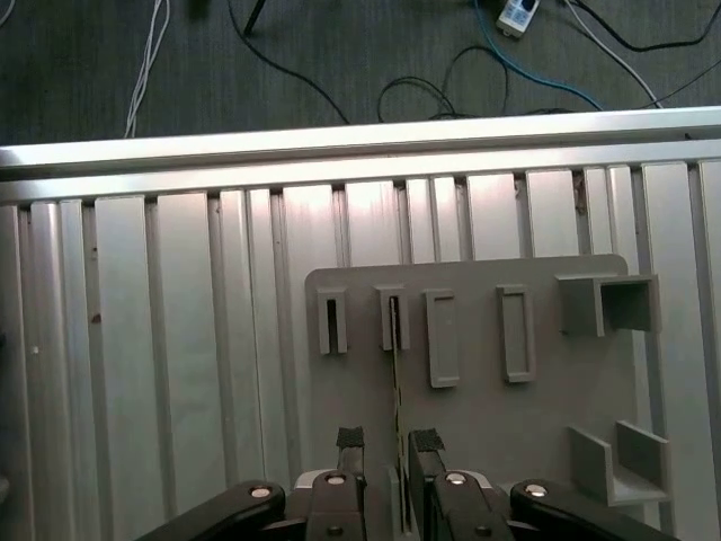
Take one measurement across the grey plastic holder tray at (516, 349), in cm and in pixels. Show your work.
Real size ~ 20.6 cm
Opposite edges: (310, 391), (633, 379)
Apparent size = sqrt((633 - 310)**2 + (391 - 379)**2) = 323 px
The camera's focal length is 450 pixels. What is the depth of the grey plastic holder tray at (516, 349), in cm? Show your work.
Depth = focal length * real size / apparent size = 450 * 20.6 / 323 = 28.7 cm
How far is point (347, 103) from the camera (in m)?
1.141
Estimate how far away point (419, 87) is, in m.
1.150
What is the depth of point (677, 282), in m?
0.294
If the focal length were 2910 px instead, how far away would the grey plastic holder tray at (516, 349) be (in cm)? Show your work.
Depth = focal length * real size / apparent size = 2910 * 20.6 / 323 = 185.6 cm
